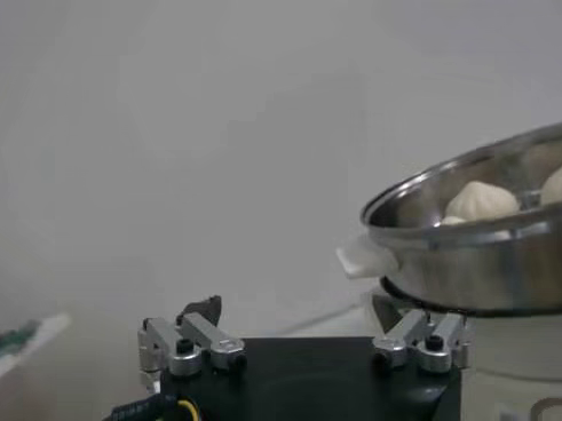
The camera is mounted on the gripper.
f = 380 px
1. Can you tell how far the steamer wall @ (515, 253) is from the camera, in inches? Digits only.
9.7
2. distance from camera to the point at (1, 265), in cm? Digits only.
70.0
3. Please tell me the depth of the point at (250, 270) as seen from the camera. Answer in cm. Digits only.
69.7
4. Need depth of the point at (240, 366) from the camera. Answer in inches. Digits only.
6.2
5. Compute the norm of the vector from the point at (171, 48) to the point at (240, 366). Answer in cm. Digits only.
60.5
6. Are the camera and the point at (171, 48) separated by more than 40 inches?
no
